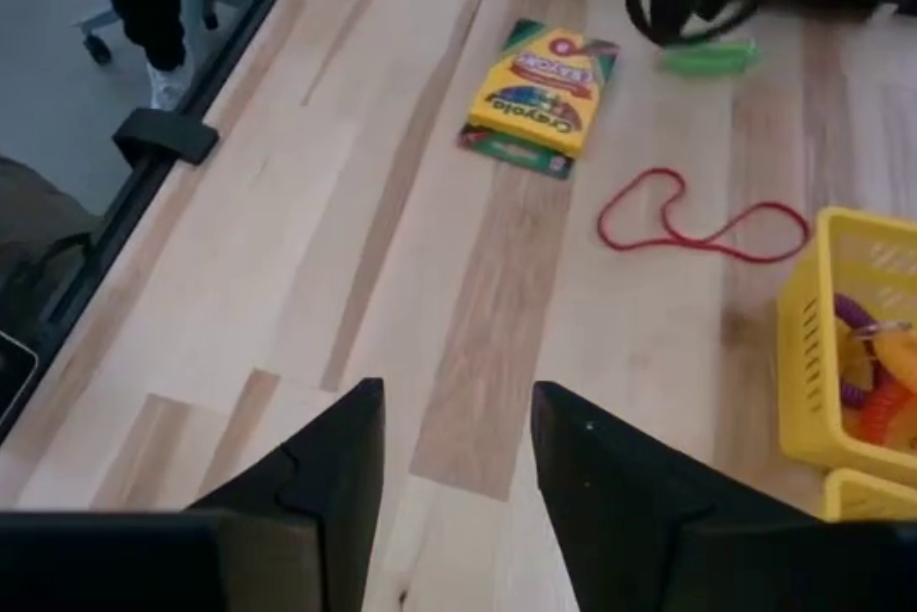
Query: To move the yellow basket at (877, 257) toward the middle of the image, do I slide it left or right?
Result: Left
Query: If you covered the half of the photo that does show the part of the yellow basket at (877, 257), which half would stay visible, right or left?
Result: Left
